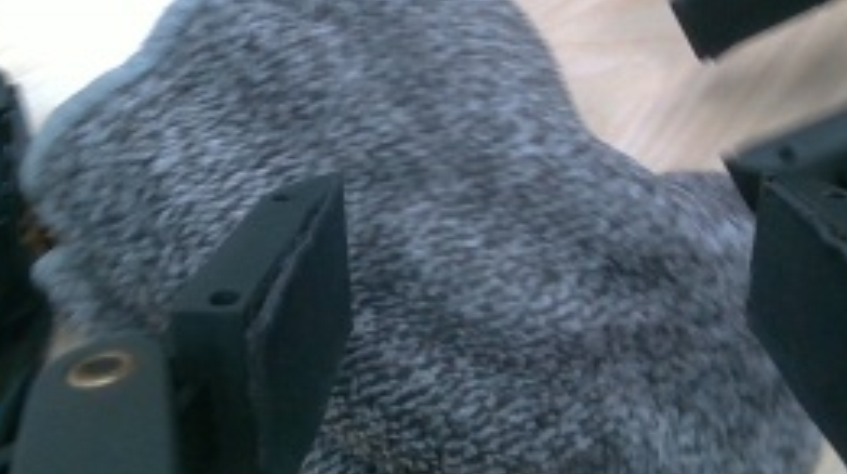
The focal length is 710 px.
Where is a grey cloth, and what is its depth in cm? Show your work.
Position in the image: (566, 430)
Edges: (305, 467), (585, 134)
Size in pixels = √((585 - 305)² + (467 - 134)²) = 435 px
True size ≈ 8.1 cm
Depth = focal length · true size / size in pixels = 710 · 8.1 / 435 = 13.2 cm
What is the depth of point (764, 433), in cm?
12.2
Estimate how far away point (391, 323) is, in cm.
11.3
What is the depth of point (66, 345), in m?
0.13
